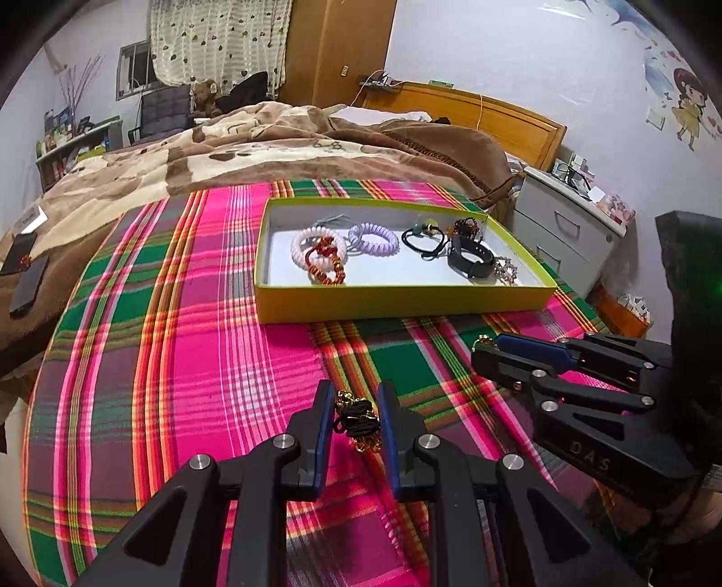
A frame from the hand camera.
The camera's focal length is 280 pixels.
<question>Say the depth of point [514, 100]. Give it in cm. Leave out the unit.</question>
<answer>92.9</answer>
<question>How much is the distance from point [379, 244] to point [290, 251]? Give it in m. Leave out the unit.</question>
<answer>0.086</answer>
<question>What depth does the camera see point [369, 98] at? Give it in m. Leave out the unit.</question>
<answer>1.626</answer>
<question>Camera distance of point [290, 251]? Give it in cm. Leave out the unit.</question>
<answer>25.1</answer>
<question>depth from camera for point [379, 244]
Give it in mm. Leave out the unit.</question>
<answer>263</answer>
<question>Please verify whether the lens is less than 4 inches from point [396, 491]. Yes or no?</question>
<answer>Yes.</answer>
